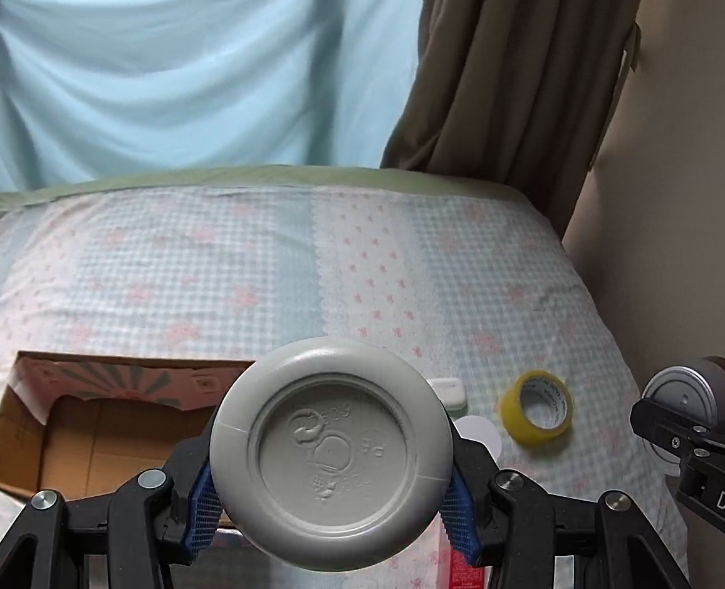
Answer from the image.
Looking at the spot at (373, 265) and the spot at (551, 201), the camera sits closer to the spot at (373, 265).
Looking at the spot at (128, 208) and the spot at (242, 566), the camera sits closer to the spot at (242, 566).
Looking at the spot at (98, 319) and the spot at (480, 240), the camera sits closer to the spot at (98, 319).
The distance from the camera to the spot at (611, 432) is 0.458 meters.
Measured point to point, the spot at (480, 240) and the spot at (373, 265) are 0.219 meters apart.
